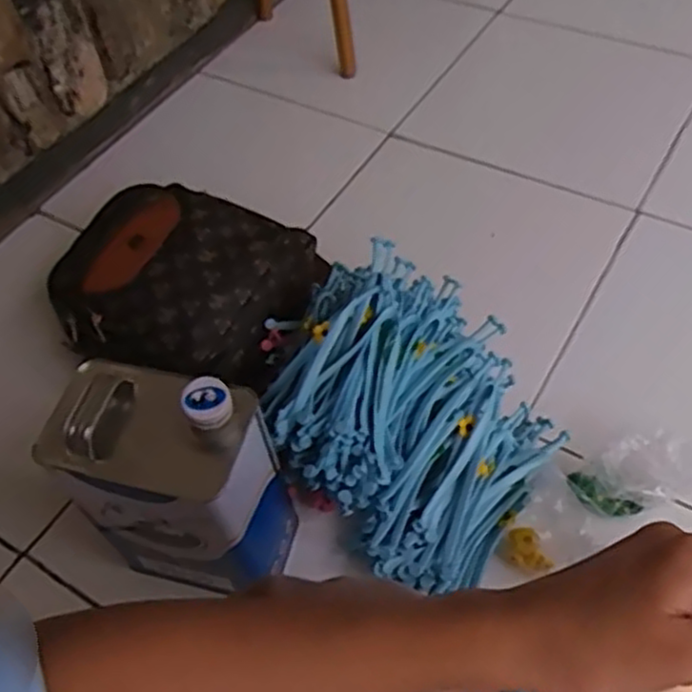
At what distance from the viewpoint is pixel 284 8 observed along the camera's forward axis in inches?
52.36

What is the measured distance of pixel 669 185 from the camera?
3.909 ft

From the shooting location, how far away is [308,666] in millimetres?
285

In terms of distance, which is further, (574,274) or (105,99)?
(105,99)

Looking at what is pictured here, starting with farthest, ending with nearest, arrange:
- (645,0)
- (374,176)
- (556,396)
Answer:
1. (645,0)
2. (374,176)
3. (556,396)

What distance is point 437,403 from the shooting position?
734 mm

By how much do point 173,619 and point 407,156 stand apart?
0.896 m

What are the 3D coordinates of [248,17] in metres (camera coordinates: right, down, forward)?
(-0.171, -0.576, 1.285)

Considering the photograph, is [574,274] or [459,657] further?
[574,274]

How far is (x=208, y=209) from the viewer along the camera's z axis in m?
0.828

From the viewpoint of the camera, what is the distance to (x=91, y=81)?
1083 mm

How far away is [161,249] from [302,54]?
69.6 centimetres

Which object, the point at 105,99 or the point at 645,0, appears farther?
the point at 645,0

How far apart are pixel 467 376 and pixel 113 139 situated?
716 mm

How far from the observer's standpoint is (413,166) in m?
1.082

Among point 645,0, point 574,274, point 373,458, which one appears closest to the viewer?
point 373,458

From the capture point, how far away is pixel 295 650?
285 millimetres

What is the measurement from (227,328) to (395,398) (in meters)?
0.198

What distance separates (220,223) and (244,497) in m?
0.350

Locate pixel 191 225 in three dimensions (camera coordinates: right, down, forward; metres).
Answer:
(-0.172, -0.134, 0.813)

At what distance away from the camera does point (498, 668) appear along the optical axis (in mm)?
269

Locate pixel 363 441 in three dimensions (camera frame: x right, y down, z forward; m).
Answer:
(0.017, 0.091, 0.696)

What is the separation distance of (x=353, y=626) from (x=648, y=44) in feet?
3.981
